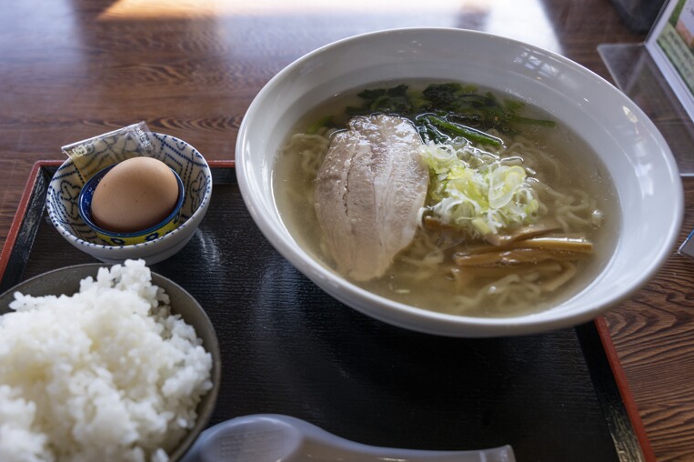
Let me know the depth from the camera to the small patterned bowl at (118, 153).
16.8 in
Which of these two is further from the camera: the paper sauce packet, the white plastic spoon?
The paper sauce packet
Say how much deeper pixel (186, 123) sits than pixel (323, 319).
5.9 in
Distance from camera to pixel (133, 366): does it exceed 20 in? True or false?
False
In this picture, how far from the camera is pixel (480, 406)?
13.0 in
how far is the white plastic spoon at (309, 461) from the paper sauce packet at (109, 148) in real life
9.0 in
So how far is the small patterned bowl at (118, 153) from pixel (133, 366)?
6.8 in
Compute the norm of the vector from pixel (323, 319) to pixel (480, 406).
3.5 in
